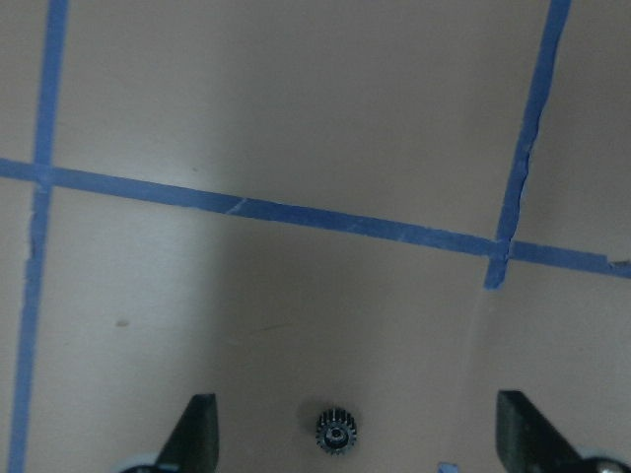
* **estimated 3D distance, point (483, 427) to the gear near (335, 433):** 79 millimetres
* **camera-to-point (409, 273) distance:** 232 millimetres
* **the gear near (335, 433) depth (from camera):** 243 millimetres
* **point (563, 122) depth:** 221 millimetres
